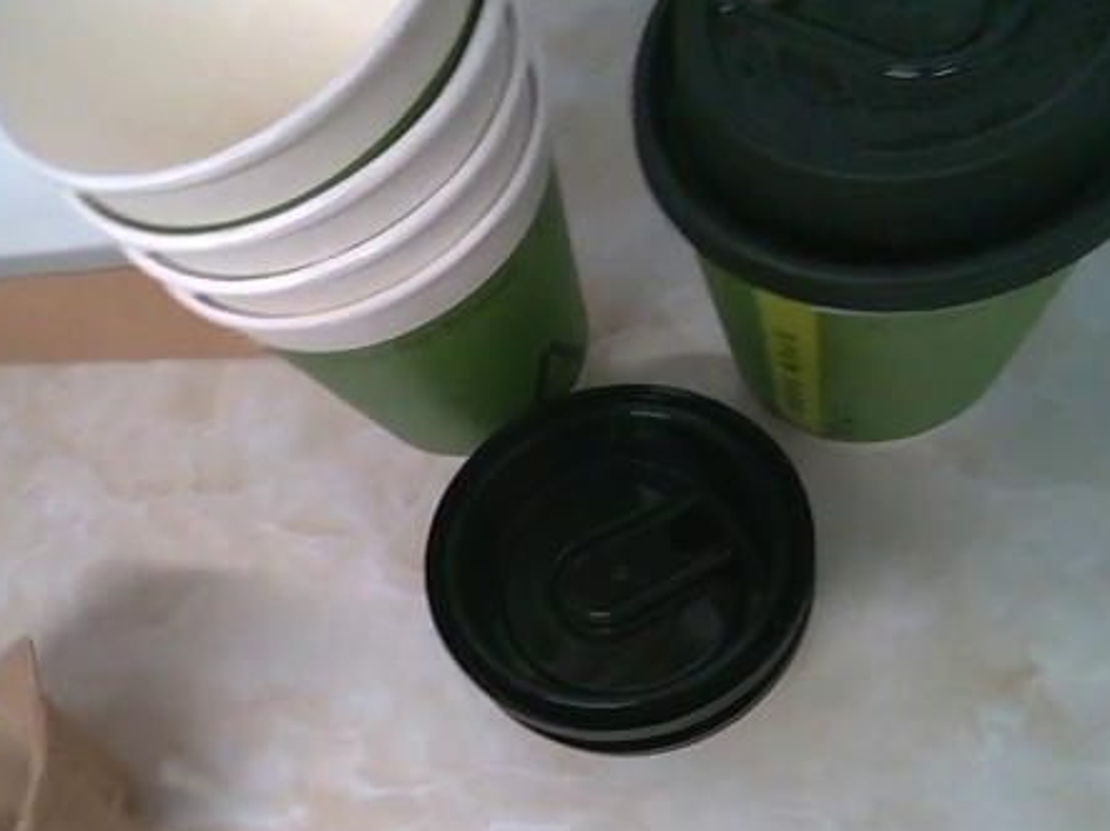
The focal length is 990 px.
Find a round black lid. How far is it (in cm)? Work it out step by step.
Location: (619, 546)
Endpoints: (428, 569), (812, 569)
Size in the image = 812 − 428 = 384 px
True size ≈ 8.7 cm
Distance from the camera = focal length × true size ÷ size in the image = 990 × 8.7 ÷ 384 = 22.4 cm
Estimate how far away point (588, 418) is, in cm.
24.7
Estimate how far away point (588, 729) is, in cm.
21.3
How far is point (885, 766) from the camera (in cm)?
23.0
